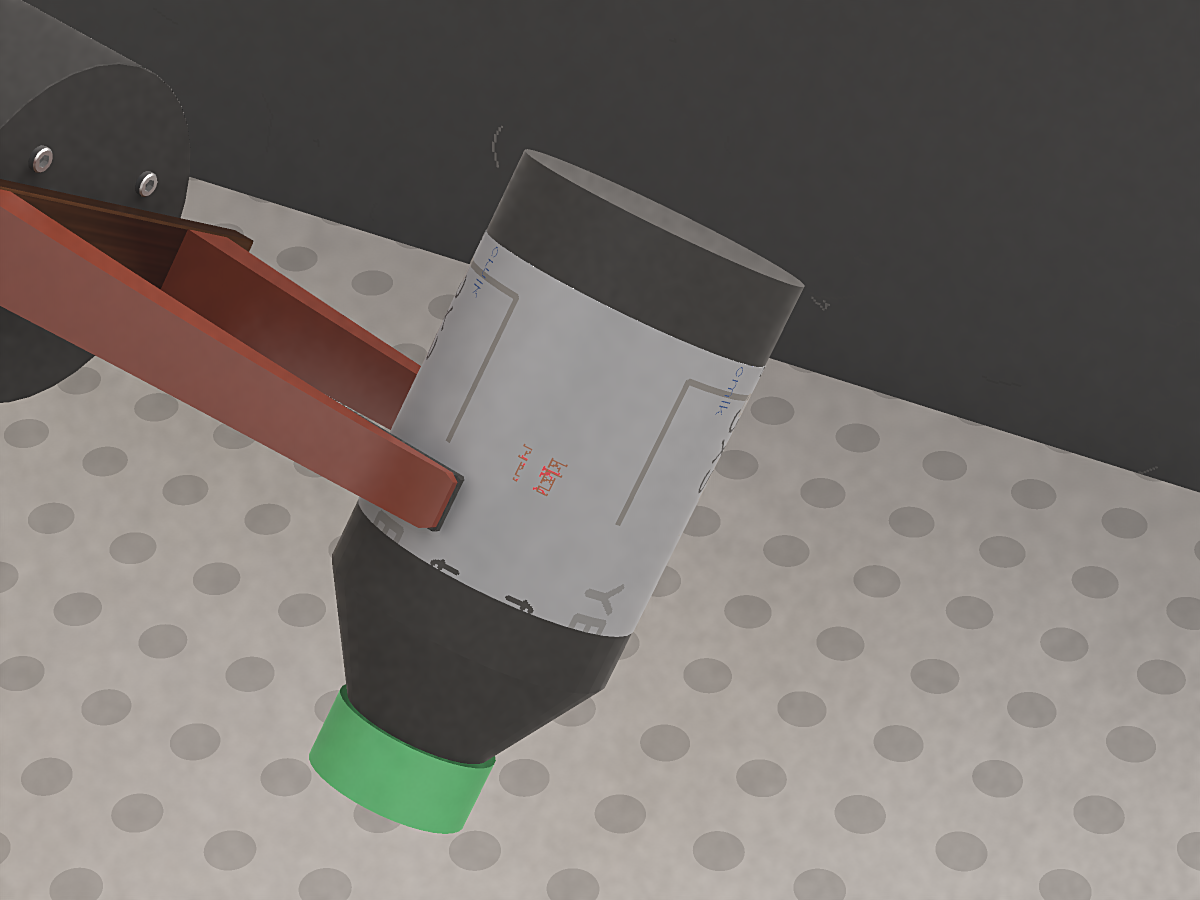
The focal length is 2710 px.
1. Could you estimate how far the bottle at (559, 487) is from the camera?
approximately 0.439 m
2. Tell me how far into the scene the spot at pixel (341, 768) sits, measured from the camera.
approximately 0.462 m
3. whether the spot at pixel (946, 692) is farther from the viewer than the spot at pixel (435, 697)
yes
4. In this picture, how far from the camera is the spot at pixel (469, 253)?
approximately 0.807 m
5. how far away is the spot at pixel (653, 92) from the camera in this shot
approximately 0.739 m
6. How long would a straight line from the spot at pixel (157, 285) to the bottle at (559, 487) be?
approximately 0.128 m
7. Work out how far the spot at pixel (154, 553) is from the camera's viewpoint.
approximately 0.712 m
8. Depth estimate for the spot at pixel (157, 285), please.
approximately 0.531 m
